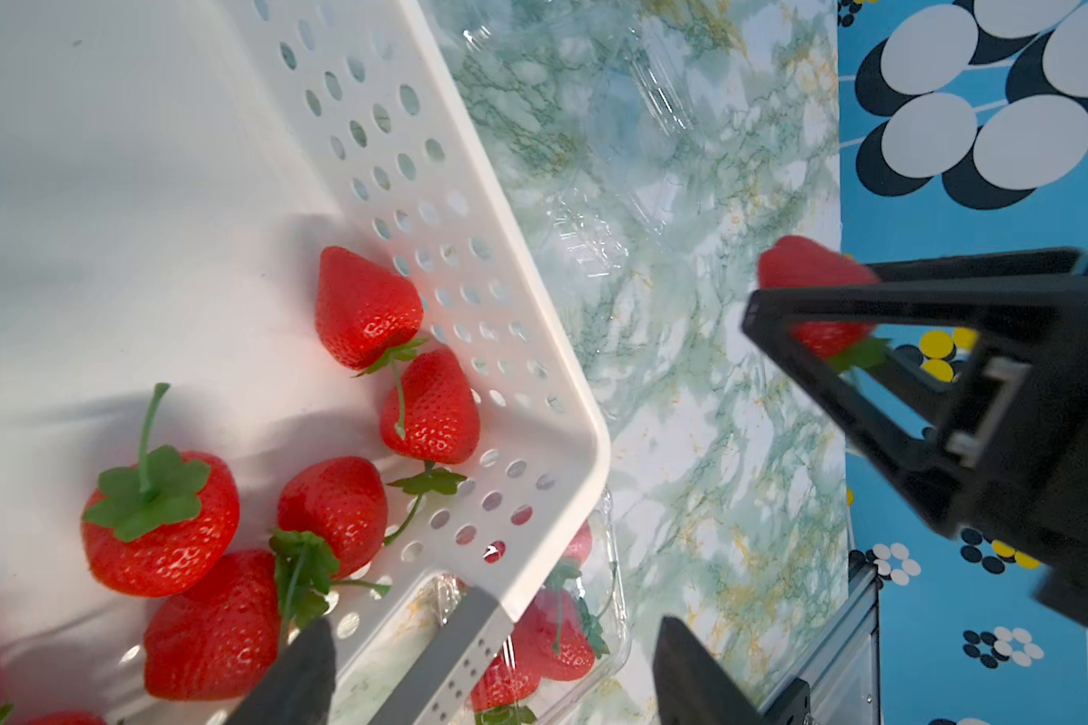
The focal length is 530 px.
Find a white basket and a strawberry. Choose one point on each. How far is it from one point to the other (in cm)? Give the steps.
White basket: pixel (32, 171), depth ~ 15.2 cm
Strawberry: pixel (163, 505), depth ~ 14.6 cm
Offset across the image ~ 9.7 cm
Depth offset = 15.2 - 14.6 = 0.6 cm
Straight-line distance = sqrt(offset across the image**2 + depth offset**2) = sqrt(9.7**2 + 0.6**2) = 9.7 cm
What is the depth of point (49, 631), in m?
0.157
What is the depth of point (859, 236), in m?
0.609
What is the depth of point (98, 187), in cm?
16.1
